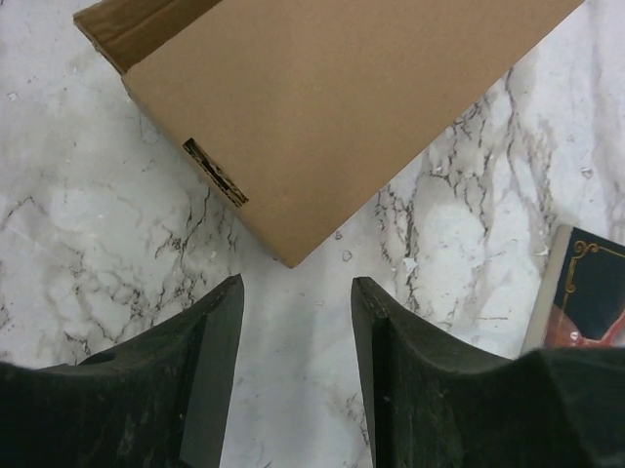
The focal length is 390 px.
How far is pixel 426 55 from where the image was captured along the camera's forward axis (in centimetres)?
15.5

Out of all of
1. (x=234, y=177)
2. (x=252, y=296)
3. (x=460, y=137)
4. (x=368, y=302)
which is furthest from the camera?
(x=460, y=137)

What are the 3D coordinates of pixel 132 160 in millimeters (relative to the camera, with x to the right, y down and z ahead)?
(-86, -36, 180)

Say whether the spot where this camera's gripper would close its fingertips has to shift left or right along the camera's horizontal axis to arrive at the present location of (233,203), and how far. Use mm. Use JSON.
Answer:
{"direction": "left", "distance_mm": 23}

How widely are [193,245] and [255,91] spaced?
3.28 inches

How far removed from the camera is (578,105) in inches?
9.28

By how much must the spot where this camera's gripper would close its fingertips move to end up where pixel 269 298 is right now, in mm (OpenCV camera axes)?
(-16, 14, 48)

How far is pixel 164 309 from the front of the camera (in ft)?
0.610

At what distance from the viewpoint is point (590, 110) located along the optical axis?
23.8 cm

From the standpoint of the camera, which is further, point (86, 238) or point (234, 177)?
point (86, 238)

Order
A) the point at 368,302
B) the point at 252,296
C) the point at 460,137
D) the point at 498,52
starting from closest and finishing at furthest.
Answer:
the point at 368,302, the point at 498,52, the point at 252,296, the point at 460,137

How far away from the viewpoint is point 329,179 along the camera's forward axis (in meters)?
0.148

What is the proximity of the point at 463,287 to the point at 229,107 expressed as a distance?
0.163 metres

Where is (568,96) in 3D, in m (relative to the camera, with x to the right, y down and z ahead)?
(0.157, -0.086, 0.234)

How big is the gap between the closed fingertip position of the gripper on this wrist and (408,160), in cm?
6.7

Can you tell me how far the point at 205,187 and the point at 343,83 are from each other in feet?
0.274

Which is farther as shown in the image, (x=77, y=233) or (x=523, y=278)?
(x=523, y=278)

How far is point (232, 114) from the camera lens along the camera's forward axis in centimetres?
13.9

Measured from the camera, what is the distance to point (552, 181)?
23.4cm

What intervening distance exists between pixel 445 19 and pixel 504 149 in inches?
3.84

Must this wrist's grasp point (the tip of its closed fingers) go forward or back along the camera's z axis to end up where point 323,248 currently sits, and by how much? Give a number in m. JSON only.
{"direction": "forward", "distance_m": 0.054}

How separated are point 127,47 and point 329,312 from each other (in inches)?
5.91

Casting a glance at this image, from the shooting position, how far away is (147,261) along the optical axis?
0.601ft

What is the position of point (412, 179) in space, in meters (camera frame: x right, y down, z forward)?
(0.054, -0.031, 0.212)

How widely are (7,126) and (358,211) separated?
0.550 feet

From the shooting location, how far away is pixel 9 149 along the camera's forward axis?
0.168m

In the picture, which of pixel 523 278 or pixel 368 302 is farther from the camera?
pixel 523 278
